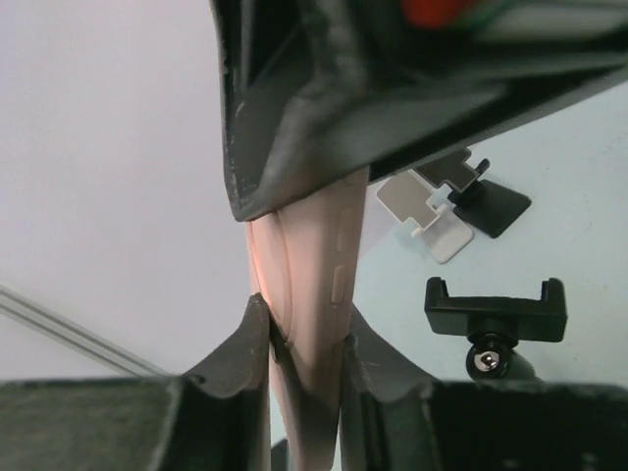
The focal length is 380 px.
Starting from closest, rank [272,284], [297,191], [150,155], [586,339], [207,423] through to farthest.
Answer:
[207,423] → [297,191] → [272,284] → [586,339] → [150,155]

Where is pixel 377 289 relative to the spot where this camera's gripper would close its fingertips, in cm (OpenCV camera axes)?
(10.3, 6.9, 49.6)

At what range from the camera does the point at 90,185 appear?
644 mm

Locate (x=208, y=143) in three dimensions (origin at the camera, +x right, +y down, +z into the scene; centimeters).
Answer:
(-18.0, -15.7, 63.2)

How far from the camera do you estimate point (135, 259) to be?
0.714 meters

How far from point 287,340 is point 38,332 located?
2.702ft

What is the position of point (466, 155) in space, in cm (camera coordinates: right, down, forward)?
(20.3, -11.3, 51.8)

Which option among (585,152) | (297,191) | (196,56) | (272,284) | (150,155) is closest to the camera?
(297,191)

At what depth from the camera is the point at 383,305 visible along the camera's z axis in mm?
608

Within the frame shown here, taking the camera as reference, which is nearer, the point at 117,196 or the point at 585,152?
the point at 585,152

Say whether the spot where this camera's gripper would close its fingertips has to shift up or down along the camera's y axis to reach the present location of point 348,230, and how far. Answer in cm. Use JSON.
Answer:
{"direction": "up", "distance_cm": 2.0}

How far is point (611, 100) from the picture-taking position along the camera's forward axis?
0.496m

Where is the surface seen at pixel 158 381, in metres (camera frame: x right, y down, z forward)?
(-0.014, 0.012, 0.033)

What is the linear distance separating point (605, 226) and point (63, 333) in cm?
89.2

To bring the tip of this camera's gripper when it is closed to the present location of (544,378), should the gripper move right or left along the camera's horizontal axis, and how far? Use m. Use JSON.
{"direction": "right", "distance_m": 0.022}

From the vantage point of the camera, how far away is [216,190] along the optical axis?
2.198 feet

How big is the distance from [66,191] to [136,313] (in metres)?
0.268

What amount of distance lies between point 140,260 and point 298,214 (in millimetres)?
712

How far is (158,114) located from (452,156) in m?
0.453

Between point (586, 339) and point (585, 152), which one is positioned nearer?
point (586, 339)

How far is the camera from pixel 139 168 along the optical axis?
639 mm

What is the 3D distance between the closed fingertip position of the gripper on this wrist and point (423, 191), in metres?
0.449

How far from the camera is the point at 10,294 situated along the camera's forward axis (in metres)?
0.715

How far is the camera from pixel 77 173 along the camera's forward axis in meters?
0.632

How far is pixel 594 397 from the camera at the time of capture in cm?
3.2

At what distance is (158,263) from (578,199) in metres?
0.673

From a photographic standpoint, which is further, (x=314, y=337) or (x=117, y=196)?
(x=117, y=196)
